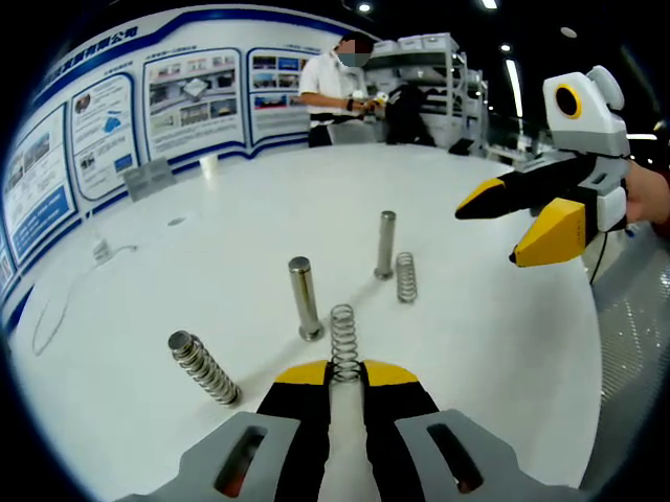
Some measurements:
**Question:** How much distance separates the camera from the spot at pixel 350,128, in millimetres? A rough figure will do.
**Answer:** 1290 mm

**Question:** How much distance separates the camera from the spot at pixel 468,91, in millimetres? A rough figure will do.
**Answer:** 2126 mm

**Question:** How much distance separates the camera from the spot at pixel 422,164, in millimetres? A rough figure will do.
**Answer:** 684 mm

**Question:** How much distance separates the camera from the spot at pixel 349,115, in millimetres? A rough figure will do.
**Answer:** 1270 mm

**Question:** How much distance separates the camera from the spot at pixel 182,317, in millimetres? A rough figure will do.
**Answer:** 149 mm

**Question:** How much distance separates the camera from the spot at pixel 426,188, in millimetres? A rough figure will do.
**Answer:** 427 mm

